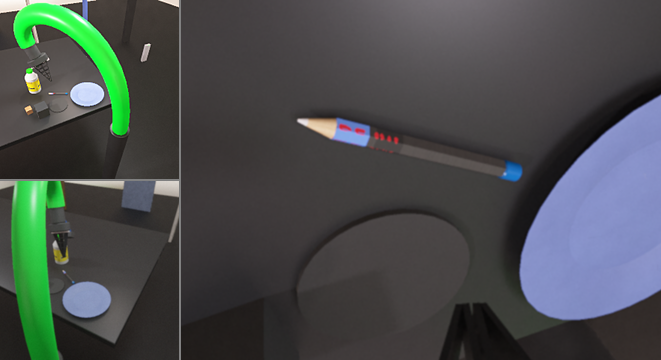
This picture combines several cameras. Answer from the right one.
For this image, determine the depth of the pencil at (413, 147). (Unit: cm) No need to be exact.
About 16 cm.
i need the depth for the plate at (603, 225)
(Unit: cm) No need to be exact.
25 cm, roughly.
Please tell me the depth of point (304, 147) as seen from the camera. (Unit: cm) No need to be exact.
It's roughly 16 cm from the lens.
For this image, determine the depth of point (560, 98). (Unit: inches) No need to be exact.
About 7 in from the camera.
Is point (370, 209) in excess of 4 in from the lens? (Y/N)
Y
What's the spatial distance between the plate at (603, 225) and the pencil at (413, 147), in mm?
Just about 151 mm.
